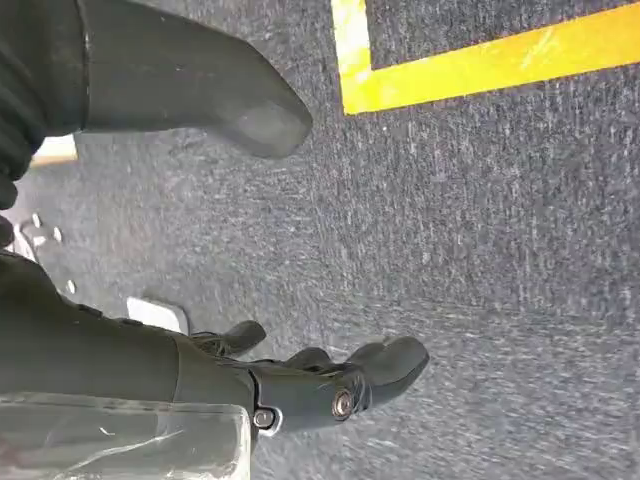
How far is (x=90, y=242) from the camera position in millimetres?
1357

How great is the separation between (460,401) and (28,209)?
1669 millimetres

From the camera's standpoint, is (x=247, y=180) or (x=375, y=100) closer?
(x=375, y=100)

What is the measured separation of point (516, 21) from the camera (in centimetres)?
51.5

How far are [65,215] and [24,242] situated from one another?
436mm

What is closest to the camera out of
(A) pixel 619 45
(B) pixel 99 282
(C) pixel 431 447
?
(A) pixel 619 45

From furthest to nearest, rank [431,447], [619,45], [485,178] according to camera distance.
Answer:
[431,447] > [485,178] > [619,45]

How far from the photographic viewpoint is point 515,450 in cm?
64.7

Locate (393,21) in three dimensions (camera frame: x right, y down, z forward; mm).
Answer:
(102, -306, 607)

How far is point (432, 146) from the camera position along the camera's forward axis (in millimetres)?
616

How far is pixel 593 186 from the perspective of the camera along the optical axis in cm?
50.7

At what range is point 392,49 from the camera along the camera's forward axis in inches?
24.29

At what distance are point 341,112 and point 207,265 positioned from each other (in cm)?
50.5

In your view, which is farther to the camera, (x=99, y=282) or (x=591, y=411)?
(x=99, y=282)

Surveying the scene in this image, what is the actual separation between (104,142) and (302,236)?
70.1 cm

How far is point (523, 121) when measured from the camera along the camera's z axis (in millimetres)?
536

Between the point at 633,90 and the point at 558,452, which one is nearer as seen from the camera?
the point at 633,90

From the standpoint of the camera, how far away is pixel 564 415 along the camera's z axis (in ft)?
1.939

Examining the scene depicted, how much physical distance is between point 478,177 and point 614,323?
24.3cm

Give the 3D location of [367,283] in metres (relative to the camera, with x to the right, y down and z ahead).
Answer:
(0.081, 0.075, 0.743)

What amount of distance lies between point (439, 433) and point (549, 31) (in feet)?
2.000

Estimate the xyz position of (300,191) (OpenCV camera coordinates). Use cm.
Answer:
(-3.6, -8.8, 78.7)

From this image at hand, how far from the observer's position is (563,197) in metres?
0.529
